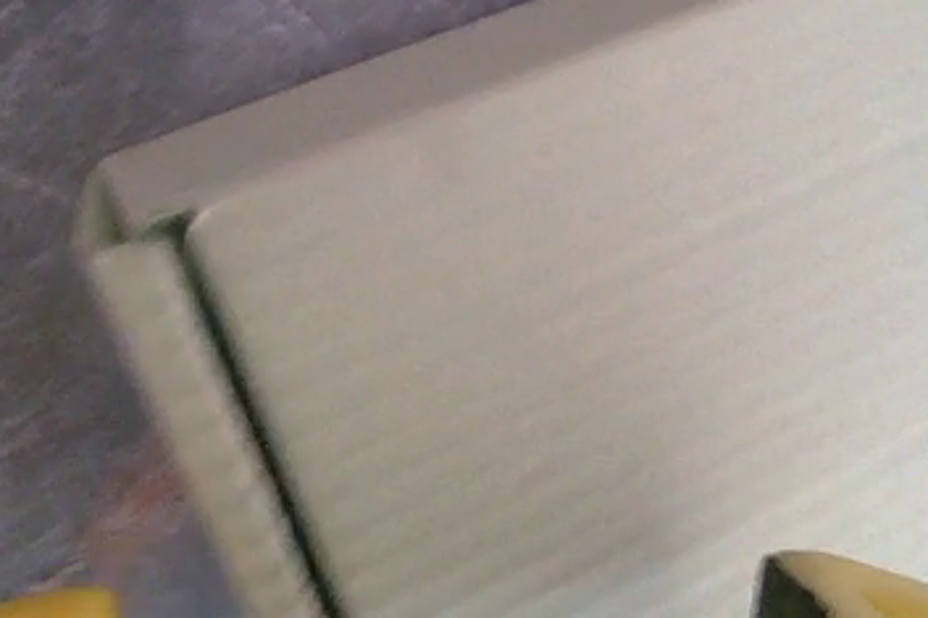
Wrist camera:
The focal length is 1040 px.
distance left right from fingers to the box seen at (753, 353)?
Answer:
Right by 3.0 cm
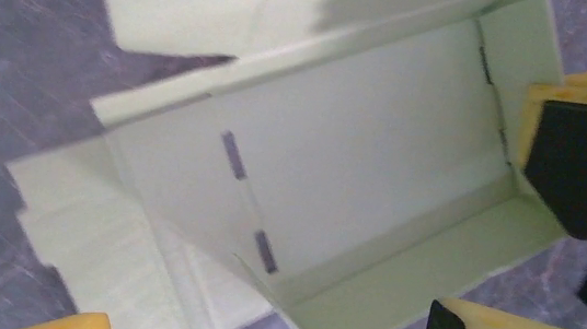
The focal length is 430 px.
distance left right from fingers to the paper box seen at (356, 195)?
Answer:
Right by 4.1 cm
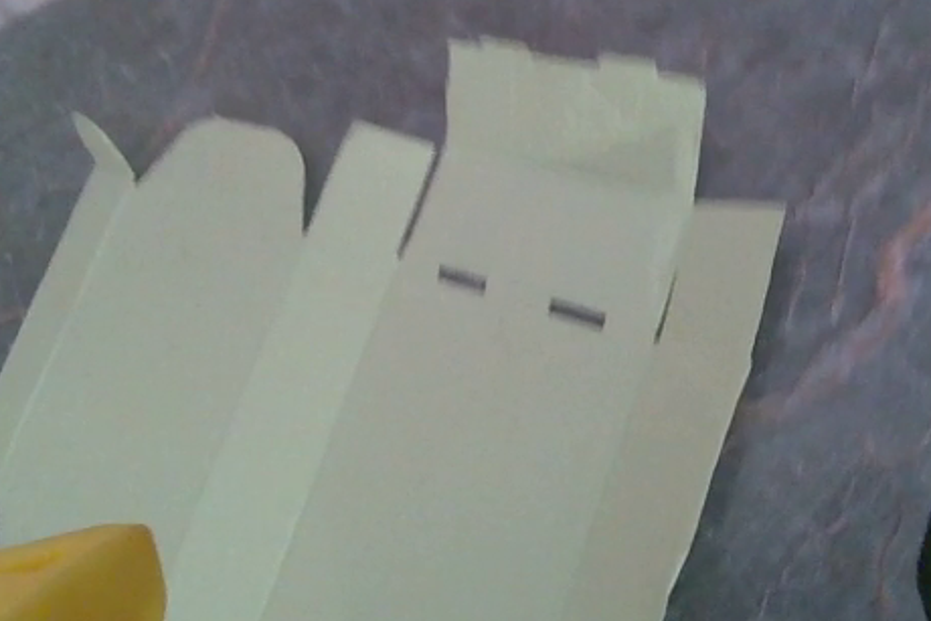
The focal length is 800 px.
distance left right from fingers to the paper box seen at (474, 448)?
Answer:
Left by 2.0 cm
